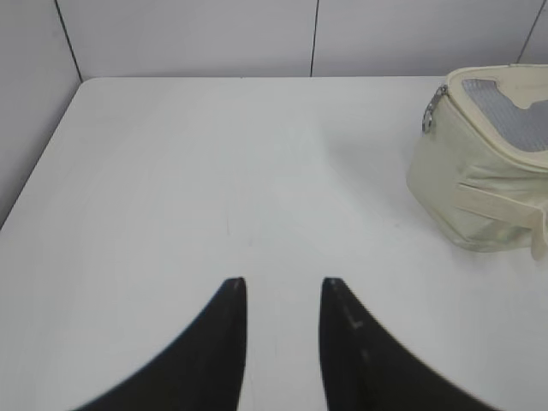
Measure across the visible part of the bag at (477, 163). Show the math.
Physical span ≈ 19.5 cm
Opposite edges: (477, 68), (477, 251)
Apparent span = 251 − 68 = 183 px
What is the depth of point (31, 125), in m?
0.573
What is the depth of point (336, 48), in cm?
73.0
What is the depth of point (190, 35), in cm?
69.0
